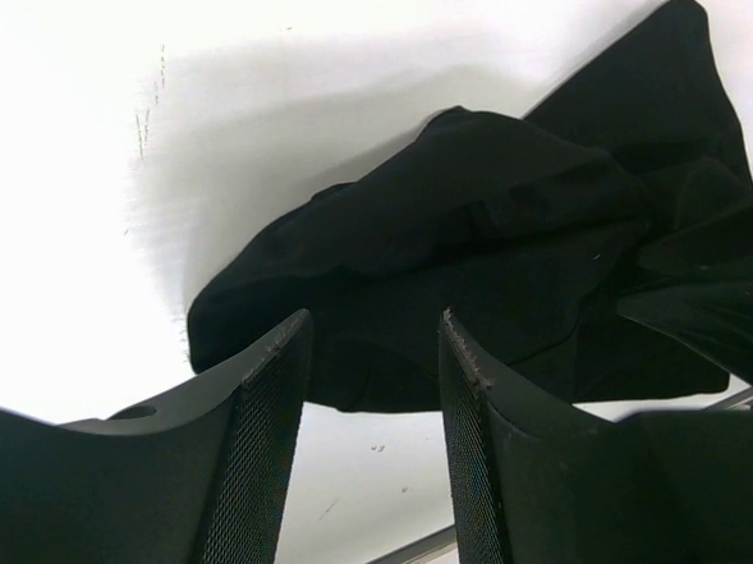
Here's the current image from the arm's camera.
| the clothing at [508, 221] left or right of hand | right |
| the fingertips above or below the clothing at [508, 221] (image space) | below |
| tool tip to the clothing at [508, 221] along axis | 9 cm |
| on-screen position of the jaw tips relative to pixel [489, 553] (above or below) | above |
